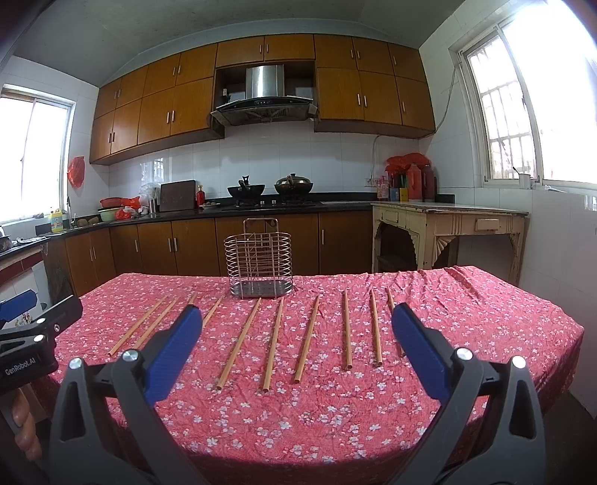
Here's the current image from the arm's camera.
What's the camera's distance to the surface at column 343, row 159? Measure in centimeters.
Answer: Roughly 208 cm
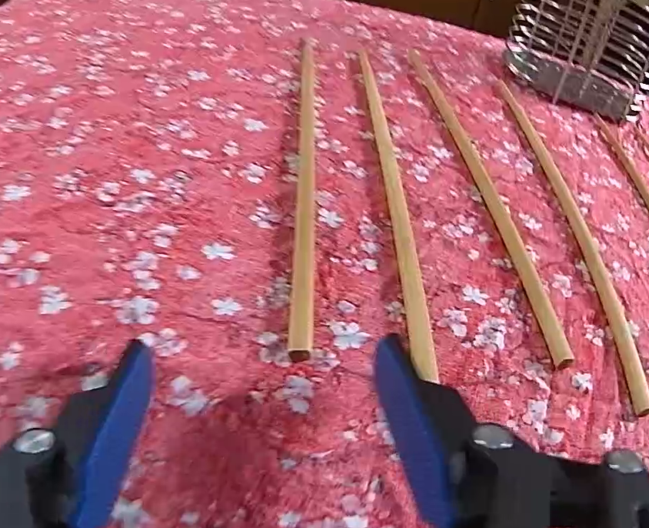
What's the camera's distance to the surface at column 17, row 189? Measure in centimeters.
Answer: Roughly 16 cm
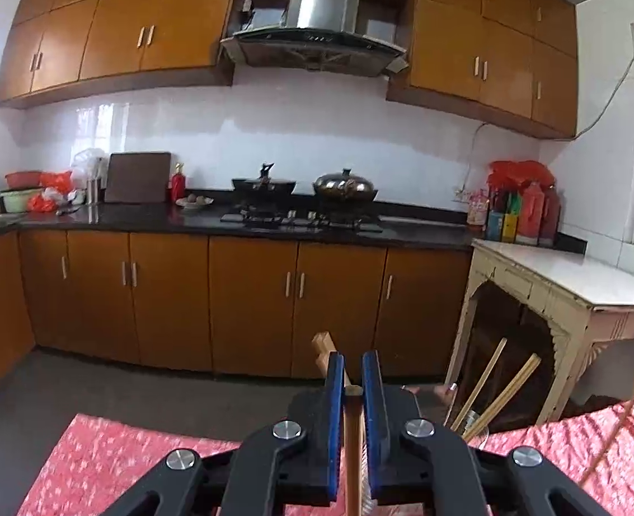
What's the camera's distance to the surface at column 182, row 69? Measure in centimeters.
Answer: Roughly 138 cm
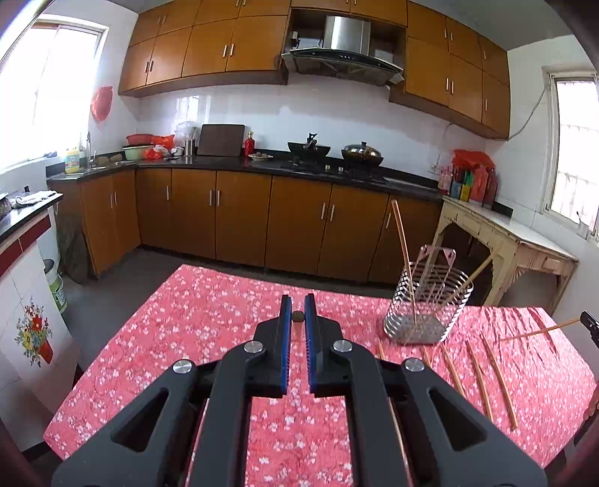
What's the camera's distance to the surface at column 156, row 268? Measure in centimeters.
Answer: Roughly 148 cm
